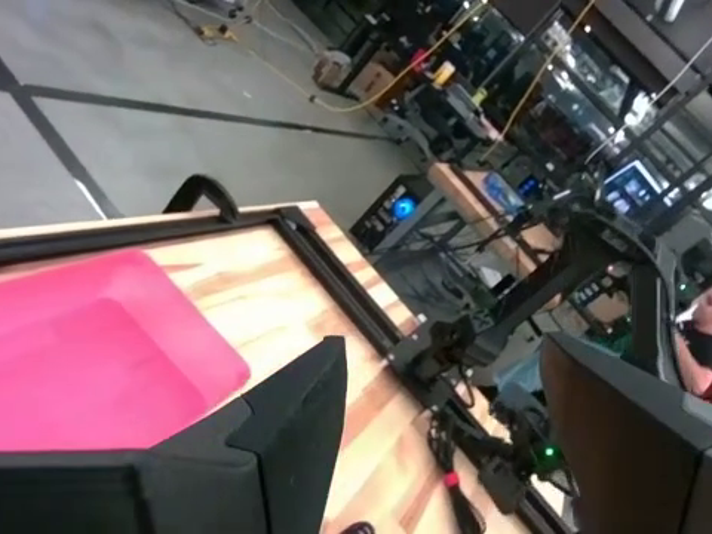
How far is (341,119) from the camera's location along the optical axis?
4367 mm

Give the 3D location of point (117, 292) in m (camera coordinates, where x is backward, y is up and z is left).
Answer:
(-0.541, -0.028, 0.255)

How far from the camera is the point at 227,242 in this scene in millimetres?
741

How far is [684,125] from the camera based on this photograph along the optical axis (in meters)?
4.136

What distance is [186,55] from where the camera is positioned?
3168 millimetres

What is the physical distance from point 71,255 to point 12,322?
110 millimetres

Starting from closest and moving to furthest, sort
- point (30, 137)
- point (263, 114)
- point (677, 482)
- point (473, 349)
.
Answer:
point (677, 482) < point (473, 349) < point (30, 137) < point (263, 114)

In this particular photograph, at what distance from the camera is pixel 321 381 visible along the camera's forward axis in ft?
0.267

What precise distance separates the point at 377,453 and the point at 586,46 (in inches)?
185.71

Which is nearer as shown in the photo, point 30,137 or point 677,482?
point 677,482

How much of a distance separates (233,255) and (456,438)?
0.454m

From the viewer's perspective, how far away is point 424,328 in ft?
2.905

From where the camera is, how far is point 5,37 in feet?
6.997

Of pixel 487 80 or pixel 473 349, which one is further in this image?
pixel 487 80

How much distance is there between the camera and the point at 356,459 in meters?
0.613

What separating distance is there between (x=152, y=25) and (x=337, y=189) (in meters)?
1.522

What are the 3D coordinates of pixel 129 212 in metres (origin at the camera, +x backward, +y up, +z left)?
(-1.908, 0.206, 0.856)
